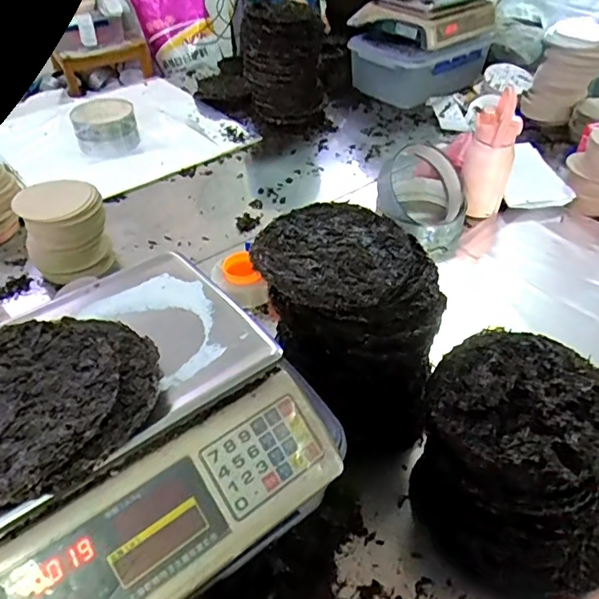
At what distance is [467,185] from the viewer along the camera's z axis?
113.7 cm

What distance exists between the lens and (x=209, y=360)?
50.5 cm

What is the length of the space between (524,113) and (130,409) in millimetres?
1384

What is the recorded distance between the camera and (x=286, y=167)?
131.0 centimetres

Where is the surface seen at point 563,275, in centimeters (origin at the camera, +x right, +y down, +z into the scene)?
(52.6, -4.7, 103.2)

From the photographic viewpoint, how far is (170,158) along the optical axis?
133.6 centimetres

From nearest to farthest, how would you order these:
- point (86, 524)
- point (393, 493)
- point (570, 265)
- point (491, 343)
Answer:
1. point (86, 524)
2. point (491, 343)
3. point (393, 493)
4. point (570, 265)

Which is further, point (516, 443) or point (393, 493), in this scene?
point (393, 493)

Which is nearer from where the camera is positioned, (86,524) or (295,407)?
(86,524)

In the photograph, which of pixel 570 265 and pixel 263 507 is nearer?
pixel 263 507

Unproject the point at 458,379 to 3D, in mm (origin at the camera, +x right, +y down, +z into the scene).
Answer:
(184, 92, 599)

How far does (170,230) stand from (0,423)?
757 millimetres

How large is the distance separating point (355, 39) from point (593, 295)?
103.3 centimetres

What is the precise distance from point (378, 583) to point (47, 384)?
17.52 inches

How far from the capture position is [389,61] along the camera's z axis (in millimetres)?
1491

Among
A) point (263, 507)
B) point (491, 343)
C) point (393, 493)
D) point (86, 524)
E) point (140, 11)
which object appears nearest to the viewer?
point (86, 524)

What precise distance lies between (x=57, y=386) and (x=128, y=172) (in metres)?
1.031

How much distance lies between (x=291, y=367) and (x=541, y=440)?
0.298m

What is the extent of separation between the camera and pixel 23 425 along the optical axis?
415mm

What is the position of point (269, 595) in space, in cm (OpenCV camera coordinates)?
(-3.4, 33.8, 59.2)

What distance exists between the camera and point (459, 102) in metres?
1.465

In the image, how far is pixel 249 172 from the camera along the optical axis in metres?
1.308

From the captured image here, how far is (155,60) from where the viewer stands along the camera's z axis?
2.620m
